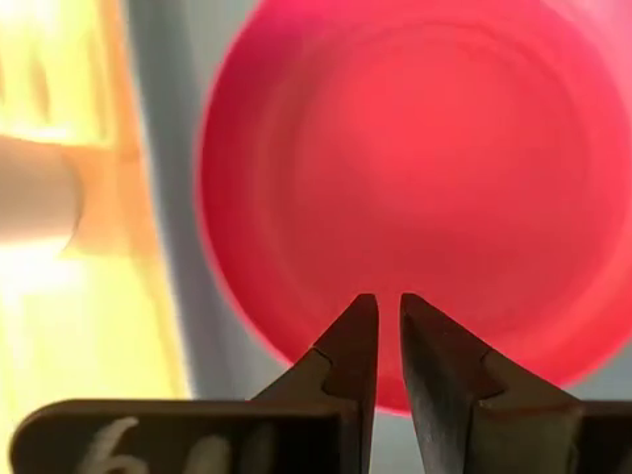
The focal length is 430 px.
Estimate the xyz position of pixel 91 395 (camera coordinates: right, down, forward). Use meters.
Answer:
(-0.172, 0.122, 0.340)

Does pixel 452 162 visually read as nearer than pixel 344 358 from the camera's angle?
No

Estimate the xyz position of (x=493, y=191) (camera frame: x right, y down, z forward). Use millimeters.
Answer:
(98, -25, 228)

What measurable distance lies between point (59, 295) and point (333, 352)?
342 millimetres

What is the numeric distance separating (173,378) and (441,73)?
271mm

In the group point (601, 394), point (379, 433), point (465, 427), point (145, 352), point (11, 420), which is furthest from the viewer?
point (11, 420)

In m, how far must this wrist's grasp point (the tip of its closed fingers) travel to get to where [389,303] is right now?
0.145

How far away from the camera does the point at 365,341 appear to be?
0.077 meters

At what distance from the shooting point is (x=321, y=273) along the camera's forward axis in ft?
0.855

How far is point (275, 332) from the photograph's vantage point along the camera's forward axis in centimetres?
24.6

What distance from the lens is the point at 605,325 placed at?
19.1 centimetres

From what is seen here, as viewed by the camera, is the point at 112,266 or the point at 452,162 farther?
the point at 112,266

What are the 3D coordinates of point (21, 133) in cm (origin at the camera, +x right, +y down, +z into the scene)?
(-23.1, -8.2, 35.6)

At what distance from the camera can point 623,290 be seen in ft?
0.624

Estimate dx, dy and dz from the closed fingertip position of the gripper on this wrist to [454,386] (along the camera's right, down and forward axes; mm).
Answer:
(2, 3, -44)

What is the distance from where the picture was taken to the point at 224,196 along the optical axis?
0.258m

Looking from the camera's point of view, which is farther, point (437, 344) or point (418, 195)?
point (418, 195)

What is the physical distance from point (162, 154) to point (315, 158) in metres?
0.102

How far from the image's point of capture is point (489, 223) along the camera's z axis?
230 mm

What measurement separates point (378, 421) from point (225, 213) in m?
0.156

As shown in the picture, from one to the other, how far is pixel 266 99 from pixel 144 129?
0.086 metres

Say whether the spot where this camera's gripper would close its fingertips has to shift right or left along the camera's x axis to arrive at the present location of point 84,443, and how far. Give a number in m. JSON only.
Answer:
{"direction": "left", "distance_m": 0.039}

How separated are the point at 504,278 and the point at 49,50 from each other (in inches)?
14.45

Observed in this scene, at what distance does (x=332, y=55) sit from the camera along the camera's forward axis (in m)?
0.257

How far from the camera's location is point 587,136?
0.205m

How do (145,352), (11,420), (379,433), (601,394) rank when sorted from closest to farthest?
(601,394) < (379,433) < (145,352) < (11,420)

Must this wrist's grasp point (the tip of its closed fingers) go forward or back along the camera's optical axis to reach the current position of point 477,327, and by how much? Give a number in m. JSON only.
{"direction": "forward", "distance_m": 0.122}
